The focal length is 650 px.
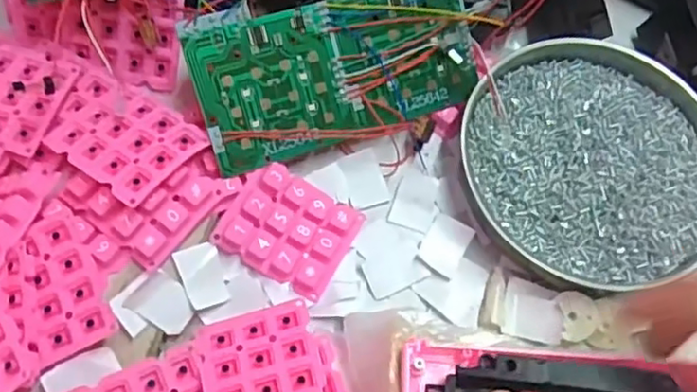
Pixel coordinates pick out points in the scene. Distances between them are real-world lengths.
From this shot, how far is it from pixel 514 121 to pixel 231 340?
18.3 cm

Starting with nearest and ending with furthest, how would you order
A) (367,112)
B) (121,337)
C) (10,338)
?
(10,338)
(121,337)
(367,112)

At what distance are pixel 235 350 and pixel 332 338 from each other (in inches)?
1.74

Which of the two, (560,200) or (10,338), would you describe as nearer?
(10,338)

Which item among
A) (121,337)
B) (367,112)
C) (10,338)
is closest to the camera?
(10,338)

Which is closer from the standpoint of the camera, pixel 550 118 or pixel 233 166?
pixel 233 166

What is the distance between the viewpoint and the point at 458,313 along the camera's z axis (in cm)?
31.1

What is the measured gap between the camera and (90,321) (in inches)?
10.92

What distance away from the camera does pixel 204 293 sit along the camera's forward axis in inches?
11.86

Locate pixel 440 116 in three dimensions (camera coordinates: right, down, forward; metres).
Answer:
(0.049, -0.042, 0.345)

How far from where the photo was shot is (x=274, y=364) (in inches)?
11.01

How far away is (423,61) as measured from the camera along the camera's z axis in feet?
1.107

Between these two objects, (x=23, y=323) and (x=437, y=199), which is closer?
(x=23, y=323)

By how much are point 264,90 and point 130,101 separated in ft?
0.206

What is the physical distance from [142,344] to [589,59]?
0.275 m

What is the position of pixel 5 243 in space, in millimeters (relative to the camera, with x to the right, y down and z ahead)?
(-143, 20, 273)

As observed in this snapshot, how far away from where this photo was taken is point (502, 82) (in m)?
0.350

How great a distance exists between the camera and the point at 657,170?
335mm

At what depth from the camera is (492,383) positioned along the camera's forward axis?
252 mm

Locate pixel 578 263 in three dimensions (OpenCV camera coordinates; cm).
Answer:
(11.3, 3.3, 32.1)

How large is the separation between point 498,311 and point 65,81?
0.233m

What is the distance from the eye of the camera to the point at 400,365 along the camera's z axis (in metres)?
0.266

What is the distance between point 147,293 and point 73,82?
109 mm
